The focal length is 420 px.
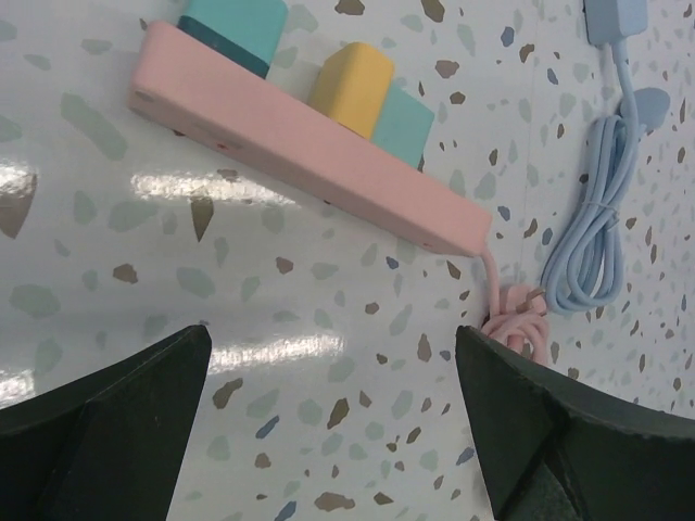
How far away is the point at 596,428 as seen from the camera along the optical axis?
67mm

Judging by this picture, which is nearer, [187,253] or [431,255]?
[187,253]

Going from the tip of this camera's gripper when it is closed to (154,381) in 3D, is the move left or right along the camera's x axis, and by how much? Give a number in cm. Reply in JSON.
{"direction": "left", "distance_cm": 4.2}

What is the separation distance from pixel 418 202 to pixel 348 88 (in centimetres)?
6.7

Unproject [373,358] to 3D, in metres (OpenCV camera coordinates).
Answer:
(0.012, 0.061, 0.273)

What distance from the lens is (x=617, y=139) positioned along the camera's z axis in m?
0.37

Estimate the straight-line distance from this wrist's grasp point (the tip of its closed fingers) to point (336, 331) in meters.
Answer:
0.11

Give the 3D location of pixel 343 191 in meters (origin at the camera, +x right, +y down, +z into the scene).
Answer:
(-0.005, -0.036, 0.208)

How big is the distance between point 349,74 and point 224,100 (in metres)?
0.06

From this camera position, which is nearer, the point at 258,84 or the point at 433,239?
the point at 258,84

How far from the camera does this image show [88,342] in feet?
0.63

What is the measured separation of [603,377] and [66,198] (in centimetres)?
46.6

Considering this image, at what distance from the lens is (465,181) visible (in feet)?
0.98

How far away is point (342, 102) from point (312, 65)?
50mm

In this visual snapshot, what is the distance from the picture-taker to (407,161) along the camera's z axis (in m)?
0.24

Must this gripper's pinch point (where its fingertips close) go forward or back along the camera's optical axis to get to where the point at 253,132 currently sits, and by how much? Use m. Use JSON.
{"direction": "forward", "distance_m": 0.029}

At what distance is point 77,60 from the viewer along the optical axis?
179 millimetres

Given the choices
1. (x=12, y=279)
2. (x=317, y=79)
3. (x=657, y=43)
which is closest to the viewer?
(x=12, y=279)

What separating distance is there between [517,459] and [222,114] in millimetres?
158

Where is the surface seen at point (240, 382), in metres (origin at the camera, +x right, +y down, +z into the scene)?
(-0.062, 0.065, 0.230)

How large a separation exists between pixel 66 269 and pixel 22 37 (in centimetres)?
9.5

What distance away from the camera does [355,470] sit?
276 millimetres

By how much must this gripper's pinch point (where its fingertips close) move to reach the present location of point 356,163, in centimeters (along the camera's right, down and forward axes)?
(0.9, -7.3, 5.5)

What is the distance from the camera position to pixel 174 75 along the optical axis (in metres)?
0.16

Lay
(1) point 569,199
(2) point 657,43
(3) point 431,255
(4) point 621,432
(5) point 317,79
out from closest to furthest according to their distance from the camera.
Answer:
(4) point 621,432
(5) point 317,79
(3) point 431,255
(1) point 569,199
(2) point 657,43

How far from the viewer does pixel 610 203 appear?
348 mm

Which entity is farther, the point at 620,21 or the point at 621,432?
the point at 620,21
